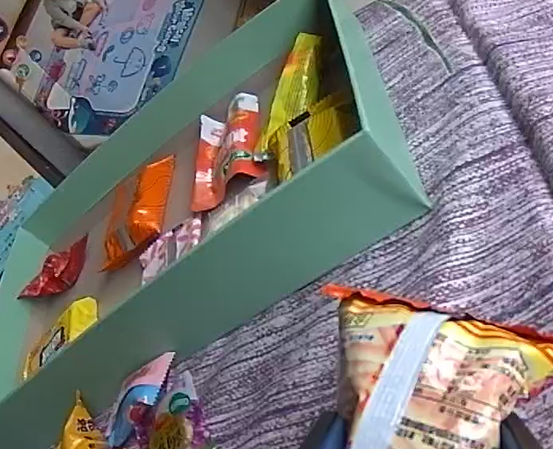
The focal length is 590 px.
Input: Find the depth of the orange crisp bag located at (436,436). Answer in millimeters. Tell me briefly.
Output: The orange crisp bag located at (436,436) sits 117mm from the camera.
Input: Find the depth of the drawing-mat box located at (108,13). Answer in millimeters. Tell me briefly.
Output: The drawing-mat box located at (108,13) sits 555mm from the camera.
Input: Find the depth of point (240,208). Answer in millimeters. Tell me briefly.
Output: Point (240,208) sits 350mm from the camera.
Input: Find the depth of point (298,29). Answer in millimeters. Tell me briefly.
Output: Point (298,29) sits 452mm from the camera.
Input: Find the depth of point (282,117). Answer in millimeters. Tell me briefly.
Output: Point (282,117) sits 388mm from the camera.
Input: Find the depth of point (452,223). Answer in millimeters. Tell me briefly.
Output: Point (452,223) sits 257mm from the camera.
